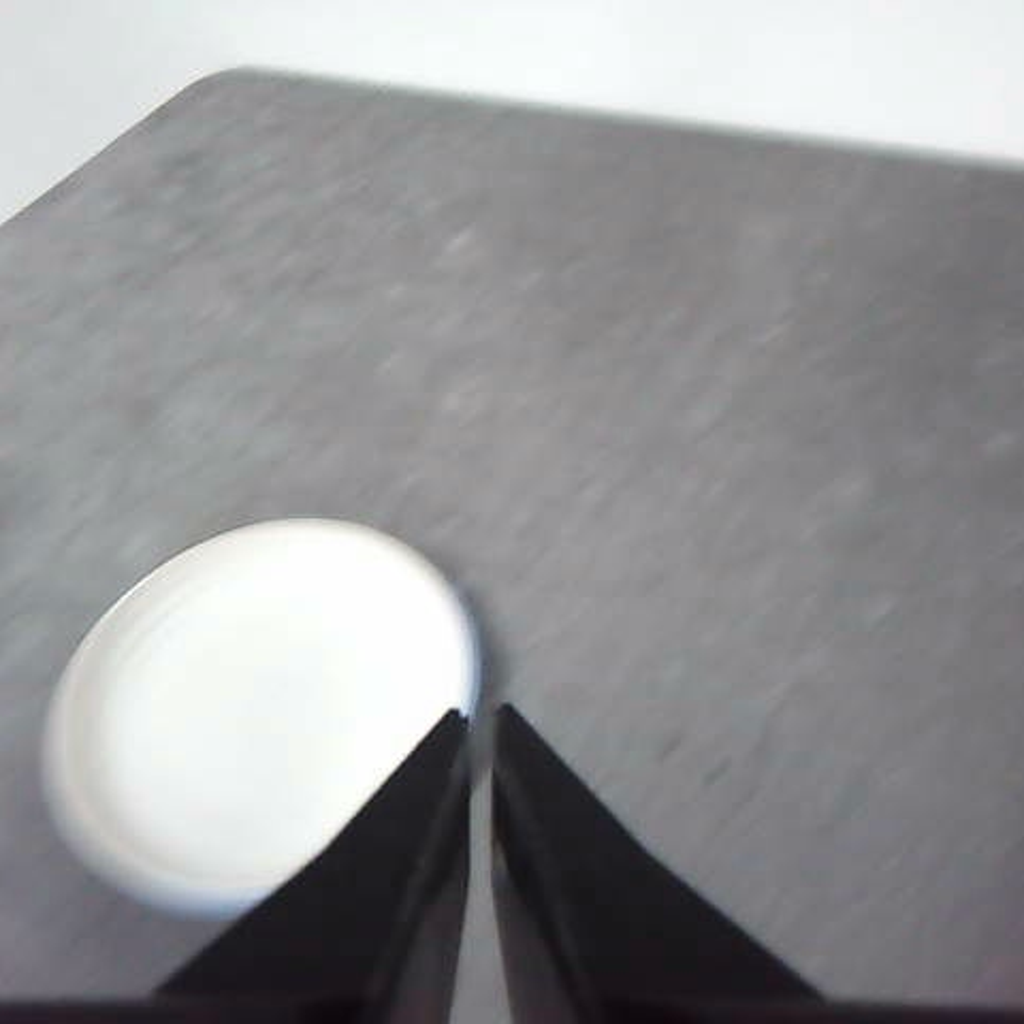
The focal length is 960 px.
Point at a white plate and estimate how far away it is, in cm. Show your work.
Pixel: (261, 681)
Opposite edges: (79, 856), (410, 548)
Apparent size = sqrt((410 - 79)^2 + (856 - 548)^2) = 452 px
Real size ≈ 22.6 cm
Depth = focal length * real size / apparent size = 960 * 22.6 / 452 = 48.0 cm
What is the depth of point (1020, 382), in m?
0.57
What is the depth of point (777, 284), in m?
0.66
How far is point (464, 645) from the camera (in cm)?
48.9
